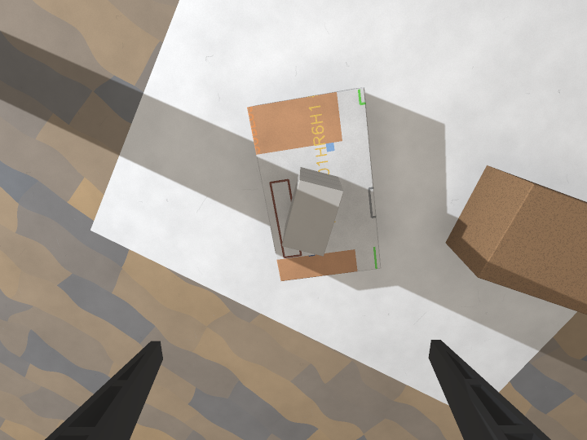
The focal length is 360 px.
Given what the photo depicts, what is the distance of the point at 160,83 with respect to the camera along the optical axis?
1.085 feet

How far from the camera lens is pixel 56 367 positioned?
0.444 meters

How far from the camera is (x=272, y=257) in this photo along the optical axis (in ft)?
1.264

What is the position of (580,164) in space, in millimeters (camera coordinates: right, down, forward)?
(272, -53, 342)

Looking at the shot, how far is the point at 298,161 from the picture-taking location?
29.2 centimetres

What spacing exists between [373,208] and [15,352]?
46.1 cm

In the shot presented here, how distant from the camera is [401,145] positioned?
13.46 inches

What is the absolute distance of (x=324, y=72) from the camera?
0.323 meters

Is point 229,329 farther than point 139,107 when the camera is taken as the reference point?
Yes

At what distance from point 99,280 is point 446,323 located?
0.391 metres

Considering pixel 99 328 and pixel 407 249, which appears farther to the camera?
pixel 99 328

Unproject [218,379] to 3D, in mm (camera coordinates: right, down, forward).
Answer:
(-92, 195, 442)

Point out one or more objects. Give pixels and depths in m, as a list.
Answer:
- box (324, 149): 0.288 m
- block (312, 211): 0.255 m

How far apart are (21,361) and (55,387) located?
5.2cm

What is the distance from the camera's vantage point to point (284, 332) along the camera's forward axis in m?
0.417

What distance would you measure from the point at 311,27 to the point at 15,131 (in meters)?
0.298

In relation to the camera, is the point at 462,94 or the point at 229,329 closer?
the point at 462,94

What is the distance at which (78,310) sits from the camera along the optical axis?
41.5 cm
